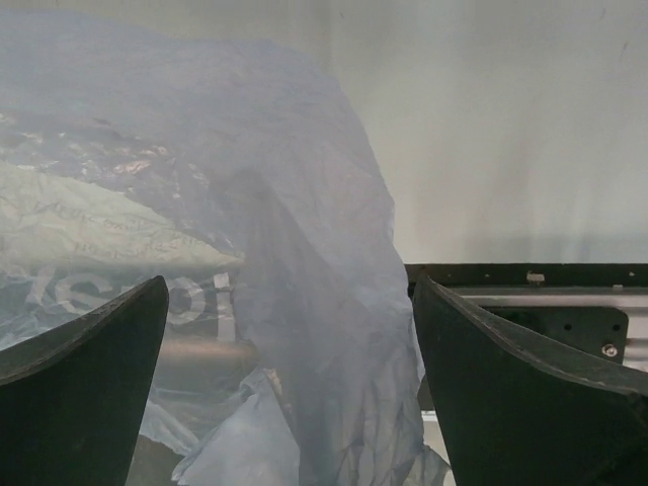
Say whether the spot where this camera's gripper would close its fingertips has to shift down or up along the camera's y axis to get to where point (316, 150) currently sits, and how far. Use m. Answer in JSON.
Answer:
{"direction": "up", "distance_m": 0.096}

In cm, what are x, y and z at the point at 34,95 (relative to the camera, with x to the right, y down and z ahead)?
(-26.3, -13.4, 37.6)

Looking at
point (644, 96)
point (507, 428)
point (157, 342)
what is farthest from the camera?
point (644, 96)

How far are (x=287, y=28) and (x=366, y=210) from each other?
164 mm

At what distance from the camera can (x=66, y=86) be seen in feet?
1.23

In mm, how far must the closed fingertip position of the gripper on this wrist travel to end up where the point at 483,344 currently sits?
68

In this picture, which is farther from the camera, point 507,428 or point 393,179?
point 393,179

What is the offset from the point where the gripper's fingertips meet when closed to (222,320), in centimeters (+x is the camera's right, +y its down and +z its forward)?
(-8.3, 5.5, 24.9)

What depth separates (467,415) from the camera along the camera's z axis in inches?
4.28

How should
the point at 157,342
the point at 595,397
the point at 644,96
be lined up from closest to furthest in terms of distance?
the point at 595,397, the point at 157,342, the point at 644,96

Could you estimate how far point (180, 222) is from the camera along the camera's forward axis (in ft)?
1.27

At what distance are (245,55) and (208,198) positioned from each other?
0.415 ft

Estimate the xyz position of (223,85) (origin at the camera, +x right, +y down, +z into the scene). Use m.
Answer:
(-0.087, -0.136, 0.370)

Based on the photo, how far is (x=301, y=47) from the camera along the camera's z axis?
1.185 ft

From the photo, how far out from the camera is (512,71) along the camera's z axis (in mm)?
358

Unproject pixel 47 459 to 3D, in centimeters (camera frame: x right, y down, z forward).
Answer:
(-4.9, 3.8, 7.3)

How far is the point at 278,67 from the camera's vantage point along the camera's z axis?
0.37 metres

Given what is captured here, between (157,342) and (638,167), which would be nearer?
(157,342)

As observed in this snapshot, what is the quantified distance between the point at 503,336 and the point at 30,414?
9.4 centimetres

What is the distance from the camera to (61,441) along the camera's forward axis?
0.08m

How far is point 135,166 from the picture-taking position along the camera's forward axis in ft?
1.25

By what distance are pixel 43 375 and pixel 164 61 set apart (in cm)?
35.8

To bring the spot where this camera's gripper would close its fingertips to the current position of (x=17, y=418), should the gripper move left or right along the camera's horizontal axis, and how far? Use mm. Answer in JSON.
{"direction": "left", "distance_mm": 36}

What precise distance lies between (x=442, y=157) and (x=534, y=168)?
7.6cm

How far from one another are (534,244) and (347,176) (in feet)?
0.57

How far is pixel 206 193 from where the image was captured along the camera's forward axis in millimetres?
380

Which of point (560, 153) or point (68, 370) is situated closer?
point (68, 370)
